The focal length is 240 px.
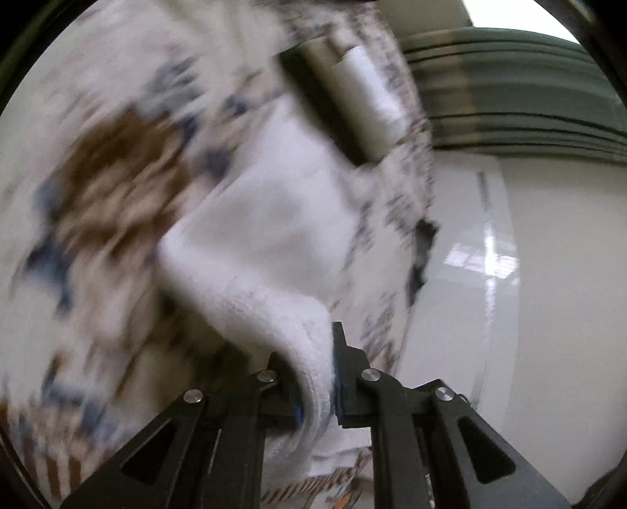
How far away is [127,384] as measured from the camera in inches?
5.67

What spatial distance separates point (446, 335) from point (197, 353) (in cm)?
83.6

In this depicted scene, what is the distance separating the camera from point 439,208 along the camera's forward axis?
1041mm

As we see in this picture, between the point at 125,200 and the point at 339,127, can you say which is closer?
the point at 125,200

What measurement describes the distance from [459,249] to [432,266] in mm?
163

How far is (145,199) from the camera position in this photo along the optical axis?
0.534 feet

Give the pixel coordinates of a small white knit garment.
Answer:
(270,219)

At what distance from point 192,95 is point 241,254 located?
0.193 m

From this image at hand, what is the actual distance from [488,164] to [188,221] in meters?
1.579

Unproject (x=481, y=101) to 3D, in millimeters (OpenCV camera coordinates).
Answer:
(952, -944, 859)

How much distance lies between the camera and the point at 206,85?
0.189 metres

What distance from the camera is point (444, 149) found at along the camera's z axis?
1.244m

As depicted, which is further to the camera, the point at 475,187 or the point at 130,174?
the point at 475,187

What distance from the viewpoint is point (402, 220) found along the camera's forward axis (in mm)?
670

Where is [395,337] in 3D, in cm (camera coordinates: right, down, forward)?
(24.9, 21.7, 68.3)

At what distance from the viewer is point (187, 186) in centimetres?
19.6

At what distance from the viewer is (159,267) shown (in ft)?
0.586

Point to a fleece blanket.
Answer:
(98, 188)

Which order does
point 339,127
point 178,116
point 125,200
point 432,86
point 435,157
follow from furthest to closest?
point 435,157 > point 432,86 > point 339,127 > point 178,116 > point 125,200
